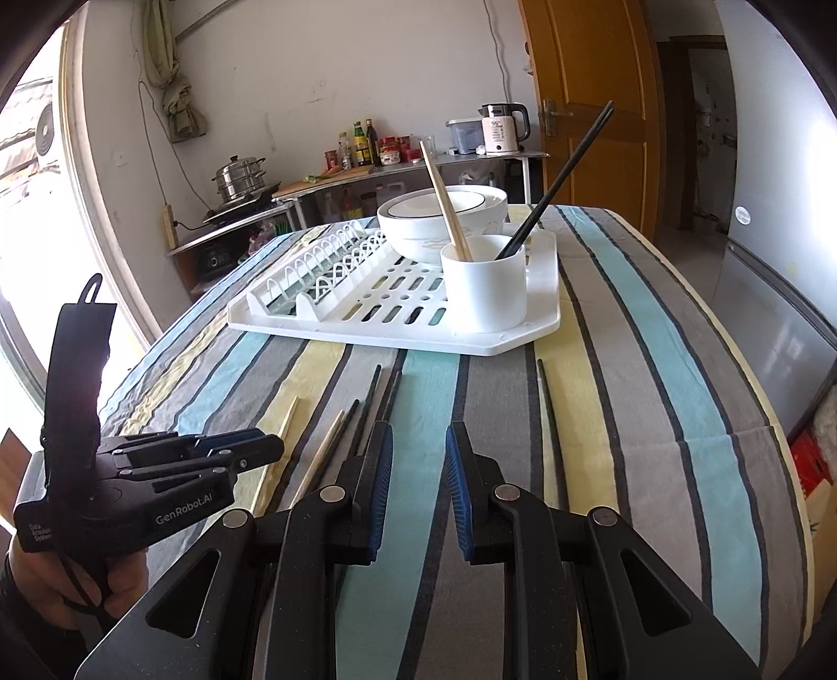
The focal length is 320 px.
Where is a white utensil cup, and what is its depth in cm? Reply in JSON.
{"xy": [486, 289], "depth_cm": 23.1}
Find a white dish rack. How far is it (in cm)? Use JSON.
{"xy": [347, 289], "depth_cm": 35.5}
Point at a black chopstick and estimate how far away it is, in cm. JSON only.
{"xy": [521, 235], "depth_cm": 23.2}
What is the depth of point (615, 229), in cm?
42.4
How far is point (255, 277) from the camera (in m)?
0.494
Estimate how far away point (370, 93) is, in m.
1.270
